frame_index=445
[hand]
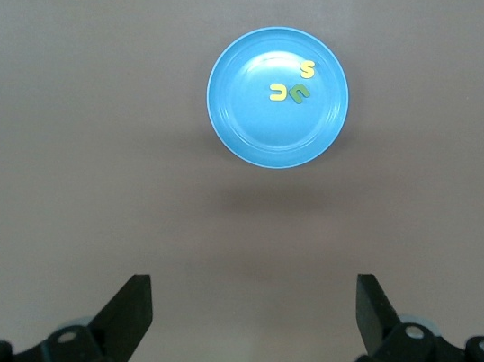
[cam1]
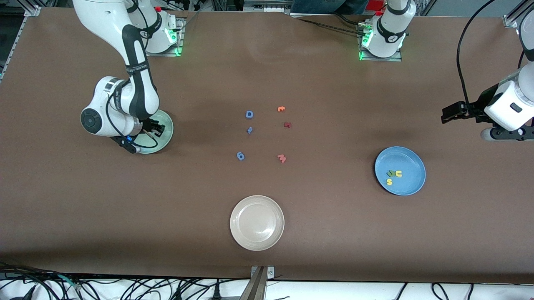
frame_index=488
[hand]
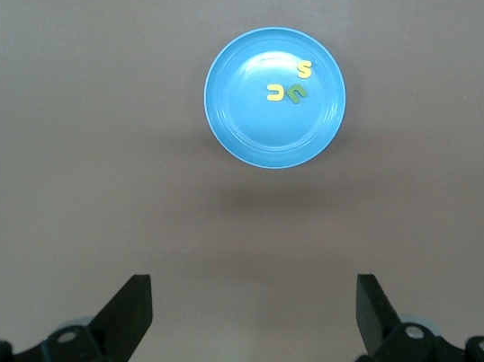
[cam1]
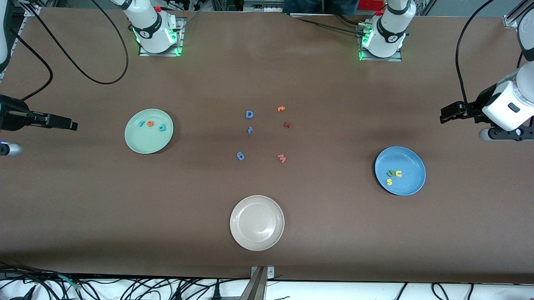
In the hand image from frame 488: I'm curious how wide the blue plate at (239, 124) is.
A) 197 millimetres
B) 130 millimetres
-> A
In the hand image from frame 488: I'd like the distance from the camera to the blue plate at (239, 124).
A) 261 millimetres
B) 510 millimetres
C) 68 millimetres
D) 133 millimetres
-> B
